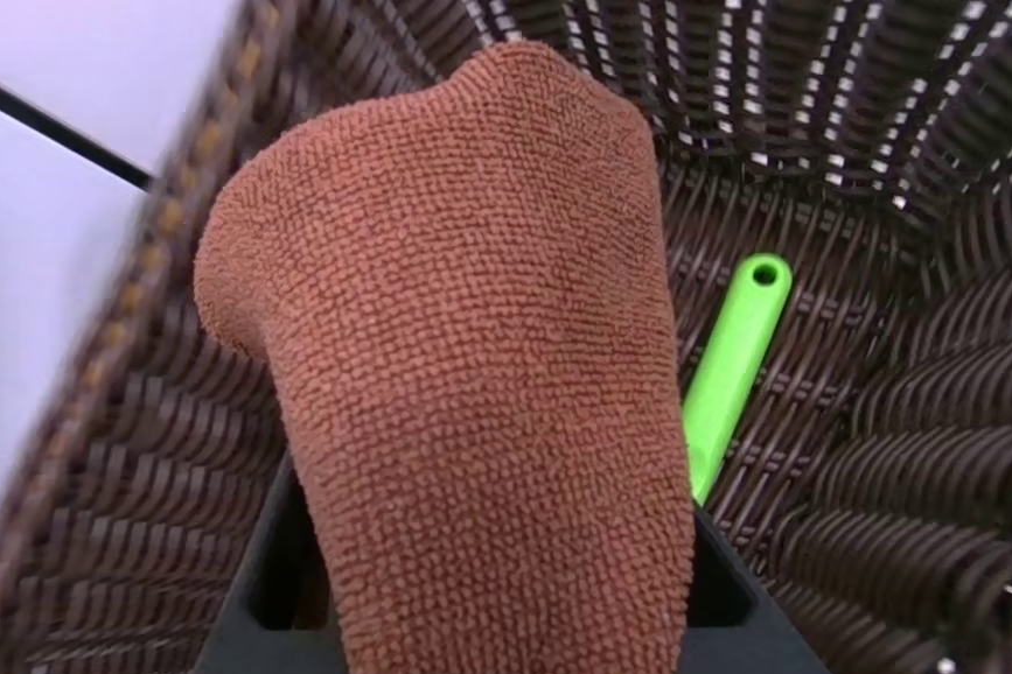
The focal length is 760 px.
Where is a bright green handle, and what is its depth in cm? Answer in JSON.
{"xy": [731, 362], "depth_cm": 20.1}
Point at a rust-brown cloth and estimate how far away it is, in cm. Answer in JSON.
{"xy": [456, 351], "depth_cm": 7.1}
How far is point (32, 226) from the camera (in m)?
0.162
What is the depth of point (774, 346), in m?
0.207
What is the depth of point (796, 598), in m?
0.175
